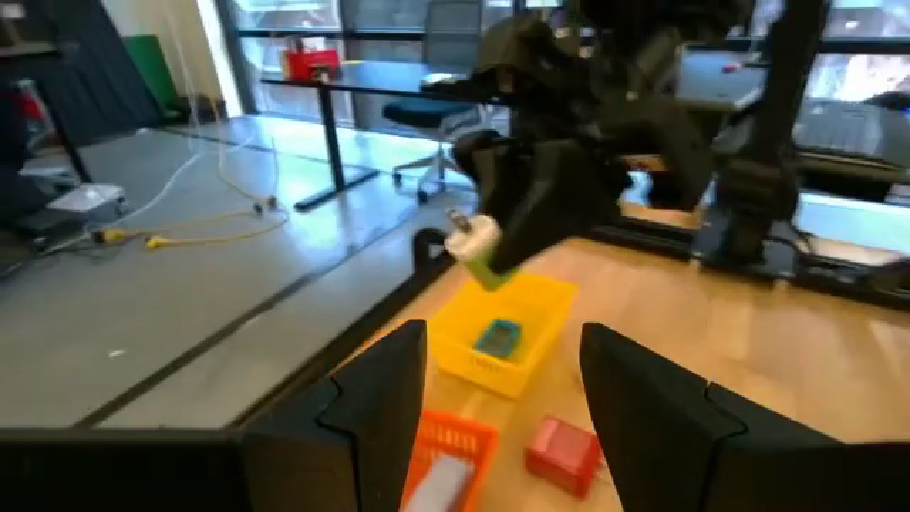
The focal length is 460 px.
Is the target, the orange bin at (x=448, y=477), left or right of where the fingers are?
left
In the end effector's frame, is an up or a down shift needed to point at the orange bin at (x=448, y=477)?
down
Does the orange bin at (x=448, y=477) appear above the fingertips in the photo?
no
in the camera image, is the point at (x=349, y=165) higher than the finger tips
yes
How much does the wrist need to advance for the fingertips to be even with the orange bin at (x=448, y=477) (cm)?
16.4 cm
